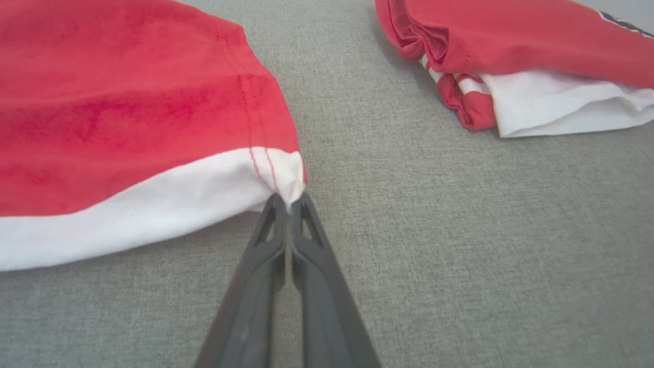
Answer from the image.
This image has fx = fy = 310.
Prompt: Estimate the camera's range to the spot at (367, 216). Roughly is fine. Answer in a sentence.
Response: The spot at (367, 216) has a depth from the camera of 0.14 m.

Prompt: Is the spot at (161, 245) at less than 0.25 m from the camera?
Response: yes

Prompt: Which sits in front relative to the camera, the spot at (392, 96) or the spot at (578, 342)? Answer in a sentence.
Response: Out of the spot at (392, 96) and the spot at (578, 342), closest to the camera is the spot at (578, 342).

Prompt: Quick one: the spot at (443, 81) or the spot at (430, 273), which is farther out from the camera? Answer in a sentence.
Response: Of the spot at (430, 273) and the spot at (443, 81), the more distant from the viewpoint is the spot at (443, 81).

Prompt: Distance of the spot at (327, 130) from the lens? Roughly is fine. Answer in a sentence.
Response: The camera is separated from the spot at (327, 130) by 0.16 m.

